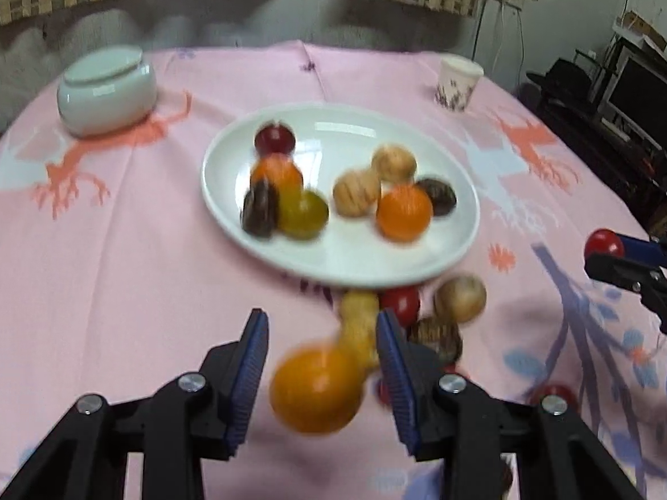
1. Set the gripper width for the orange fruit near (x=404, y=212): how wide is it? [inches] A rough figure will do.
That'd be about 2 inches.
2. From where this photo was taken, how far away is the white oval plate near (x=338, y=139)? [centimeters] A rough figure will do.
I'd estimate 39 centimeters.
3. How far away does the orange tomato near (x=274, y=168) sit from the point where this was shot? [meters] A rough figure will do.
Around 0.28 meters.
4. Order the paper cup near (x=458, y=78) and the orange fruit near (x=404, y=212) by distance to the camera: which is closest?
I'd say the orange fruit.
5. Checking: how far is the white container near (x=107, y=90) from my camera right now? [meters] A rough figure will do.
0.32 meters.
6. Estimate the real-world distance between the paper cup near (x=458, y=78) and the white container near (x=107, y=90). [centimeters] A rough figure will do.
Roughly 47 centimeters.
